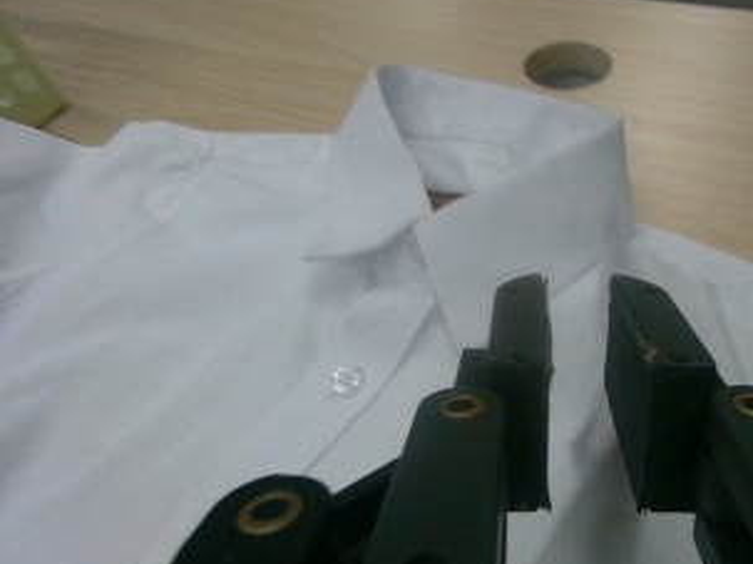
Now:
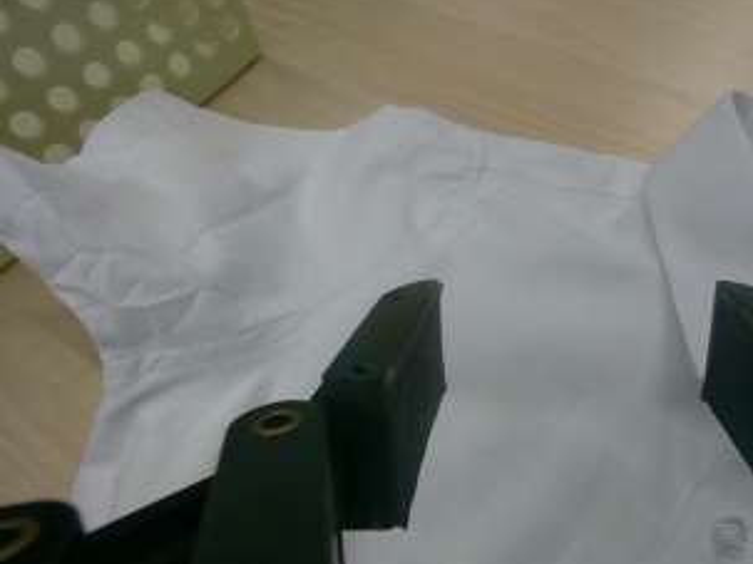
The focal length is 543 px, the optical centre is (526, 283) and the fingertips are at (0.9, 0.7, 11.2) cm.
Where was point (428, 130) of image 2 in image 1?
[162, 135]
